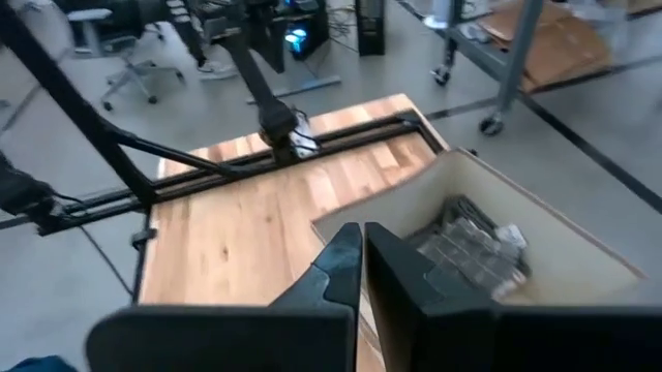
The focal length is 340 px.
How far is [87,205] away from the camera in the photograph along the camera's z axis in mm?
860

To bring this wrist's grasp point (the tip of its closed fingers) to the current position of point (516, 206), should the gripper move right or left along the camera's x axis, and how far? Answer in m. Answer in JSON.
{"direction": "right", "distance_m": 0.266}

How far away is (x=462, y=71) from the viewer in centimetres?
242.5

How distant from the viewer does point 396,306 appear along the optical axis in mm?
76

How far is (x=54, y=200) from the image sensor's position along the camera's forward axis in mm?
838

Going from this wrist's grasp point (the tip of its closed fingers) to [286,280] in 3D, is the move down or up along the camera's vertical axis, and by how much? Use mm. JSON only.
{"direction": "down", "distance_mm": 168}

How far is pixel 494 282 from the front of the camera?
0.51m

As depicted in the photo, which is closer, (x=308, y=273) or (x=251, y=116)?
(x=308, y=273)

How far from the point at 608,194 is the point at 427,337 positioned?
1957mm

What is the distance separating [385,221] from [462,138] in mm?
1588

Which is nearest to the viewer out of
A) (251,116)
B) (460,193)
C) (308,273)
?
(308,273)

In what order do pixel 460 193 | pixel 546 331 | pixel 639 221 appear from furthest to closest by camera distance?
pixel 639 221, pixel 460 193, pixel 546 331

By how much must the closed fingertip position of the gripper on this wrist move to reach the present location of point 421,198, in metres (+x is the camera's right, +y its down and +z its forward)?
(0.144, 0.003, 0.456)

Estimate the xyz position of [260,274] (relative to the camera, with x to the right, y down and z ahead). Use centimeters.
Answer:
(-14.0, 17.9, 68.2)

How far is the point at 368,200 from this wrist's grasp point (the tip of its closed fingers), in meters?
0.40

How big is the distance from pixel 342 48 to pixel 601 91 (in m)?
1.92

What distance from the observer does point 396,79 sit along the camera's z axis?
2485mm

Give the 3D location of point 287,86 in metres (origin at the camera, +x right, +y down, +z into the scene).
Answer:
(-0.331, -0.784, 2.631)

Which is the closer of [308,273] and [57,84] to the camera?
[308,273]

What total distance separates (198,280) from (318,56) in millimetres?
2598

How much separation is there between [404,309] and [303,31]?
2996 mm

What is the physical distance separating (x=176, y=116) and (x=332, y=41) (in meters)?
1.54

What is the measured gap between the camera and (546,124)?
76.06 inches

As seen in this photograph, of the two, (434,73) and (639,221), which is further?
(434,73)

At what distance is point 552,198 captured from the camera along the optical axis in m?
1.58

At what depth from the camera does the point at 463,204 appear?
59.0cm

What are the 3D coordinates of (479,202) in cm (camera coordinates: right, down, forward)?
(25.3, 2.6, 56.5)
